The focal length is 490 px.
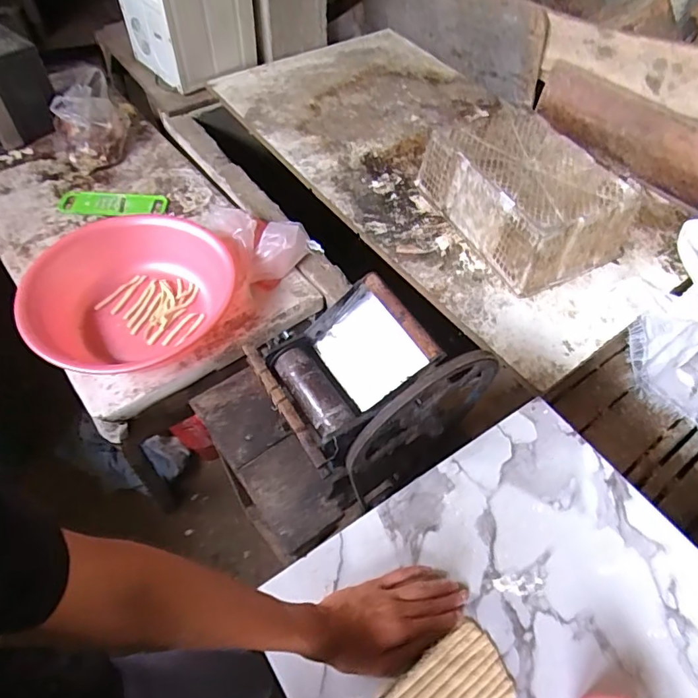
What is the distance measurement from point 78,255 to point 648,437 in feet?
4.41

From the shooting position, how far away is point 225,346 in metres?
1.04

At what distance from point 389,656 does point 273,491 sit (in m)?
0.40

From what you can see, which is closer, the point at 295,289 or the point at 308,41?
the point at 295,289

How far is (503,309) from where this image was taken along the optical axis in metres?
1.12

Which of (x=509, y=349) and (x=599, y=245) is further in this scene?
(x=599, y=245)

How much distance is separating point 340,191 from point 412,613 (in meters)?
1.06

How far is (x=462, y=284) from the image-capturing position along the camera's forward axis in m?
1.16

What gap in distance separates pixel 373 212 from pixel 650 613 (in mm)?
997

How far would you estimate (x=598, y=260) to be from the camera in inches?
47.62

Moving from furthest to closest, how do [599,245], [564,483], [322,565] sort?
[599,245] > [564,483] > [322,565]

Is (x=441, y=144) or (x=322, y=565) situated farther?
(x=441, y=144)

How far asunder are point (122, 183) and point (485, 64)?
1.24 meters

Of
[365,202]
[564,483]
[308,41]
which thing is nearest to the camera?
[564,483]

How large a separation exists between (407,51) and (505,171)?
3.174ft

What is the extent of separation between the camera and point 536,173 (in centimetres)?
118.0

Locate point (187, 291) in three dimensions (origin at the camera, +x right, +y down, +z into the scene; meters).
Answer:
(-0.364, -0.129, 1.113)

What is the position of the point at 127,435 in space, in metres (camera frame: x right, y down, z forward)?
(-0.455, 0.178, 1.015)

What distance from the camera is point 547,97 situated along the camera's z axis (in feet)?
5.03

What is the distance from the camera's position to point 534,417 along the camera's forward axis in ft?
2.35

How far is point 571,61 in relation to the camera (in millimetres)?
1460

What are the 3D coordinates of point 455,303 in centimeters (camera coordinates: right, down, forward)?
(24.0, -10.2, 111.1)

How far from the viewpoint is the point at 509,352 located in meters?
1.04
